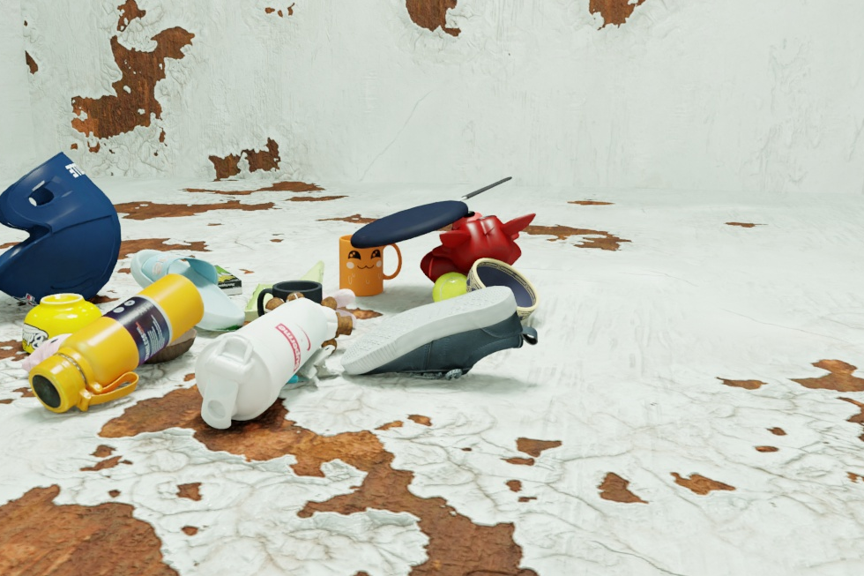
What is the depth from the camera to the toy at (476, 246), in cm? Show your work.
Edge pixels: (421, 268), (534, 213)
True size across the view ≈ 20.5 cm
Size in the image = sqrt((534 - 421)^2 + (268 - 213)^2) = 126 px
Focal length ≈ 810 px
Distance = focal length * true size / size in the image = 810 * 20.5 / 126 = 131.8 cm
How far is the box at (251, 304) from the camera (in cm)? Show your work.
Edge pixels: (244, 309), (324, 265)
True size across the view ≈ 15.1 cm
Size in the image = sqrt((324 - 244)^2 + (309 - 265)^2) = 91 px
Distance = focal length * true size / size in the image = 810 * 15.1 / 91 = 134.4 cm
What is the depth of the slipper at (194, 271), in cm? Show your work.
Edge pixels: (141, 250), (242, 324)
True size across the view ≈ 19.4 cm
Size in the image = sqrt((242 - 141)^2 + (324 - 250)^2) = 125 px
Distance = focal length * true size / size in the image = 810 * 19.4 / 125 = 125.7 cm
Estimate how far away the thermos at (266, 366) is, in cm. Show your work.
Edge pixels: (320, 304), (203, 421)
True size across the view ≈ 18.9 cm
Size in the image = sqrt((320 - 203)^2 + (421 - 304)^2) = 165 px
Distance = focal length * true size / size in the image = 810 * 18.9 / 165 = 92.8 cm
